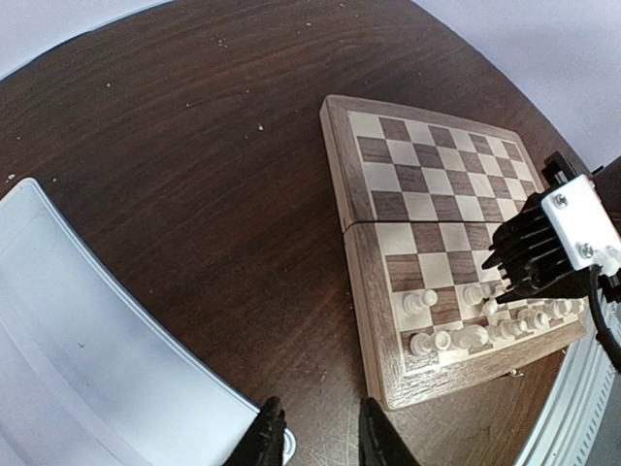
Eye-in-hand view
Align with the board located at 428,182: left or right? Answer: right
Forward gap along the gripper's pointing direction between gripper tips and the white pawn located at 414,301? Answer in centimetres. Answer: approx. 13.7cm
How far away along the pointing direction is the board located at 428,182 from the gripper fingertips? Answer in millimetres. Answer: approx. 228mm
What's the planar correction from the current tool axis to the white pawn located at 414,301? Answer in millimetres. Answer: right by 70mm, down by 52mm
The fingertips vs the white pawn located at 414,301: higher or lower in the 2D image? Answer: lower
